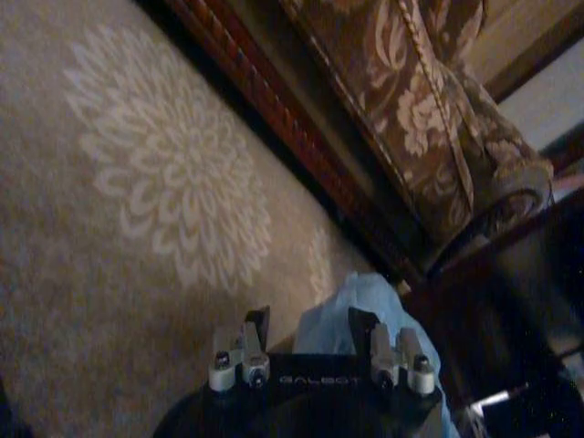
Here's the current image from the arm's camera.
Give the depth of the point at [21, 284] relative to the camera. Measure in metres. The depth is 0.291 metres.
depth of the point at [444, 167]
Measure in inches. The camera is 35.1 inches from the point at [444, 167].
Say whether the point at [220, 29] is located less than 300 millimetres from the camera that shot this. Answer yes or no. No.
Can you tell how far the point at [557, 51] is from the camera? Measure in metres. Close to 2.368 metres.
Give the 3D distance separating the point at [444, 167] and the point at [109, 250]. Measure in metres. I get 0.871 metres.
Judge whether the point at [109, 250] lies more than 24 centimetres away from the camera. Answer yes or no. Yes.
